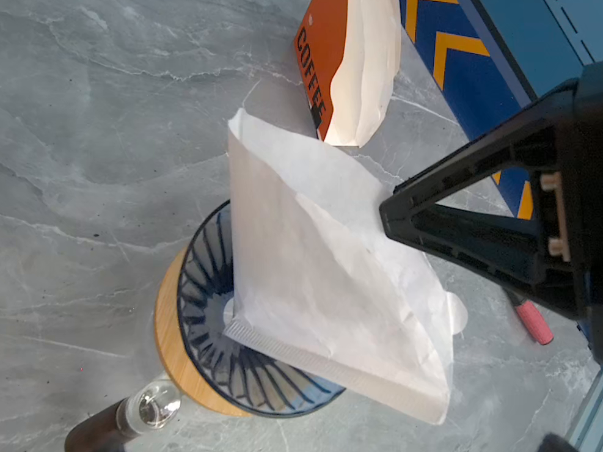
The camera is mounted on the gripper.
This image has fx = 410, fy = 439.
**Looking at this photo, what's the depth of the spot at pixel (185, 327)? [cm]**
16.6

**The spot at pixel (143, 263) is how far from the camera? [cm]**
33.6

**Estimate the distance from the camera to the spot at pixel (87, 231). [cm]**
32.6

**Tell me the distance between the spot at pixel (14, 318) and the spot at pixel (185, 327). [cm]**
19.4

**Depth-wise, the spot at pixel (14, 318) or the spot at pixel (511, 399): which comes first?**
spot at pixel (14, 318)

